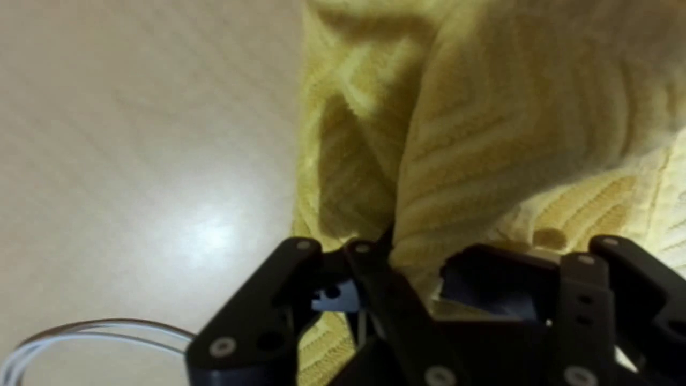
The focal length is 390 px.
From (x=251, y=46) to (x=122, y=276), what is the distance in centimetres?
12.6

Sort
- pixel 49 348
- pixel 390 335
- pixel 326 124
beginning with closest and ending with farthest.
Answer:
pixel 390 335 < pixel 326 124 < pixel 49 348

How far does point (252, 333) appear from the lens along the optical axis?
3.41 inches

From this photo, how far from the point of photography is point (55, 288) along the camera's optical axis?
0.629 feet

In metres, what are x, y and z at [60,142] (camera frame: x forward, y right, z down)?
(0.167, -0.121, -0.022)

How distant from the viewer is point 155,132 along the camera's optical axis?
0.549 feet

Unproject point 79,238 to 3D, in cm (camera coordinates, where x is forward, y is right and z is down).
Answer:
(18.3, -12.3, 2.0)

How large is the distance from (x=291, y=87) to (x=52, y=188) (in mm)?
115

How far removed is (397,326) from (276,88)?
0.115 m

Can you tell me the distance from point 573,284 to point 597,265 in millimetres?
19

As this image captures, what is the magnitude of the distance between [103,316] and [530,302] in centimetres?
19.7

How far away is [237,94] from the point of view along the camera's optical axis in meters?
0.163

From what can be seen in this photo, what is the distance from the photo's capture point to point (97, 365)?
0.685ft

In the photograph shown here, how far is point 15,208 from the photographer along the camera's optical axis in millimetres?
177

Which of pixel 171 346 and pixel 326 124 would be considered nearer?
pixel 326 124

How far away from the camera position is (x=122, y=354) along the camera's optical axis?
20.6 centimetres

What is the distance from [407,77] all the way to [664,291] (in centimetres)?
9.5

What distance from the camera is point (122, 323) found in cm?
19.9

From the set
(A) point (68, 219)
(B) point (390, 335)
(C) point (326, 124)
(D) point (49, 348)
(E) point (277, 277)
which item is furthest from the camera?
(D) point (49, 348)

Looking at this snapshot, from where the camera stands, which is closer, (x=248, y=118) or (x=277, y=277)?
(x=277, y=277)

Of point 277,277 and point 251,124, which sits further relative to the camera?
point 251,124

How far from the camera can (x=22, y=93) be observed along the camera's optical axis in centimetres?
16.0

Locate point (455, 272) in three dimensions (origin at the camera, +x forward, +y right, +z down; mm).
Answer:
(127, 36, 25)
